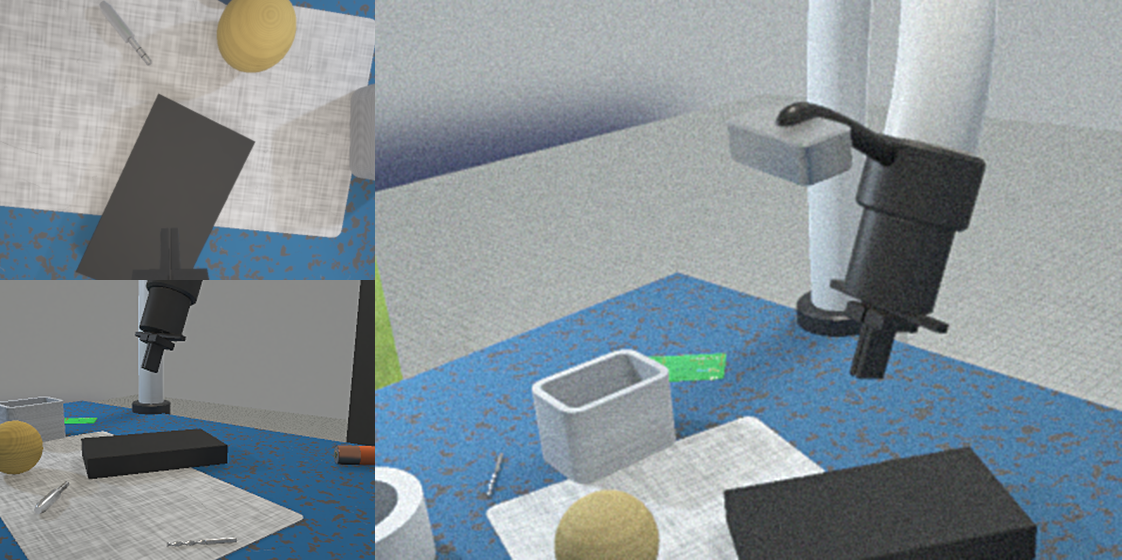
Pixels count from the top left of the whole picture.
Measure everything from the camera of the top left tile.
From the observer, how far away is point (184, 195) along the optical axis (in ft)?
0.807

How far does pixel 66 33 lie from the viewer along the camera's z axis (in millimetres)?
262

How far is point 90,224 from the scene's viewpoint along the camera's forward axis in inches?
10.33

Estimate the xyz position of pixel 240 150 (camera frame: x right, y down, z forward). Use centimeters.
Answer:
(5.0, 1.2, 25.3)

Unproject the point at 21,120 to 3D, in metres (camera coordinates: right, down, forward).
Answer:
(-0.163, -0.018, 0.256)

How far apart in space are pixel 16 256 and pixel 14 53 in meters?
0.203

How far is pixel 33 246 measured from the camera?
0.838ft

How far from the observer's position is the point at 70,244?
0.260 metres

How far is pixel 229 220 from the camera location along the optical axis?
0.278 meters

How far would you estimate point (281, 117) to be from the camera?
0.285m

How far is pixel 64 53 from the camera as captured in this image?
26.2 cm
